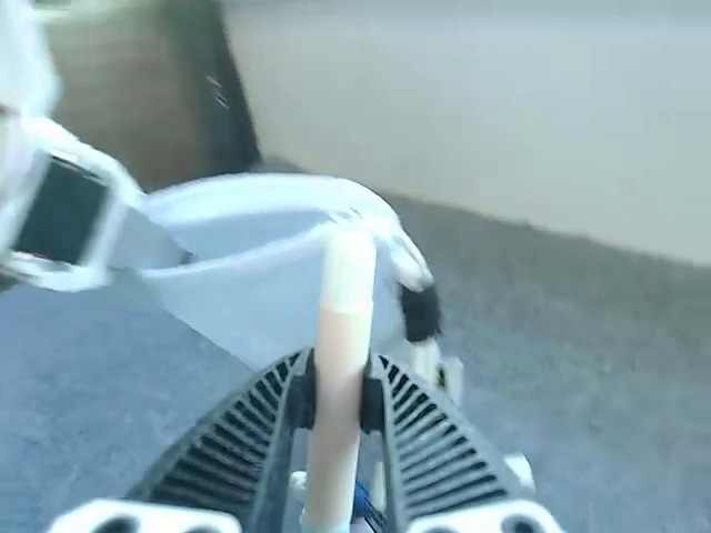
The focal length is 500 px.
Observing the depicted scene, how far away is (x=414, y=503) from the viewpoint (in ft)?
0.266

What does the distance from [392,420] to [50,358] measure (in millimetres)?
469

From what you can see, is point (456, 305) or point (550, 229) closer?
point (456, 305)

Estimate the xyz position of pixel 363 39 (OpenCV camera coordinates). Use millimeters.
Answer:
(-5, -258, 568)

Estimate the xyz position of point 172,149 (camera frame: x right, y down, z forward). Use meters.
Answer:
(-0.290, -0.175, 0.744)

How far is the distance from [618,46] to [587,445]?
1.038ft

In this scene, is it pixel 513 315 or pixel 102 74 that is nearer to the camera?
pixel 513 315

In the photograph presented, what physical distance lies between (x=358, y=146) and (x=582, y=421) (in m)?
0.446

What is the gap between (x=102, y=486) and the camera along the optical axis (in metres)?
0.336

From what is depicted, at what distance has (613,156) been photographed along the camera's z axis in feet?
1.507

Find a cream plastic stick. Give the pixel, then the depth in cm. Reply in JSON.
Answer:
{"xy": [346, 289], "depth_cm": 12.0}

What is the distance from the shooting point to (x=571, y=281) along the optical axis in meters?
0.456

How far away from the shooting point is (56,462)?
0.358 meters

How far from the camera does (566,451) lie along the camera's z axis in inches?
12.36

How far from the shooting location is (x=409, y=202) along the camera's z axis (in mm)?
630

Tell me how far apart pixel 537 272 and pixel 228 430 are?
0.420 metres

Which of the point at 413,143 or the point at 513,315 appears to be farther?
the point at 413,143

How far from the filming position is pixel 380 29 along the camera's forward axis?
54.6cm
